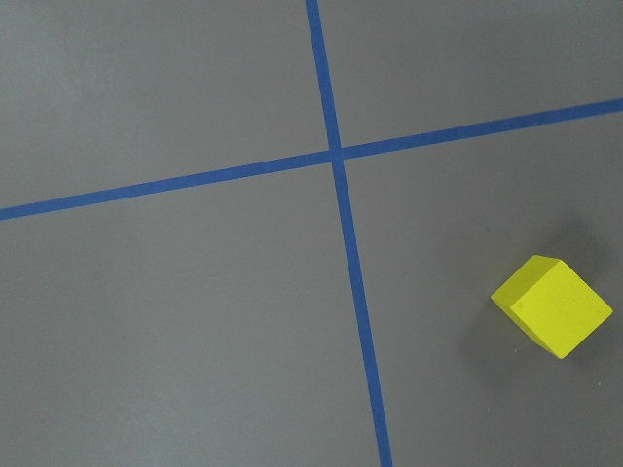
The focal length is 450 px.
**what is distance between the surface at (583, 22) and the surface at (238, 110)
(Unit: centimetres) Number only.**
28.5

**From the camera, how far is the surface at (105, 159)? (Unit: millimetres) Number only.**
395

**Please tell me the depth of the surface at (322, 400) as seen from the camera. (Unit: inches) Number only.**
15.1

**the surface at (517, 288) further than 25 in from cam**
no

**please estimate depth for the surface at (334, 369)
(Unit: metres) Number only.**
0.381

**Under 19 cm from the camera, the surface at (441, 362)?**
no

